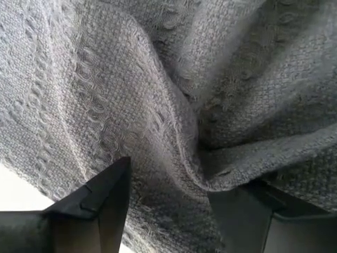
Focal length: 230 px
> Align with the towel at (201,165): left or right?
Easy: right.
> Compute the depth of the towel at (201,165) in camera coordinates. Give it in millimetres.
I'd say 90 mm.
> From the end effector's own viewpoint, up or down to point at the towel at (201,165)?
It's up.
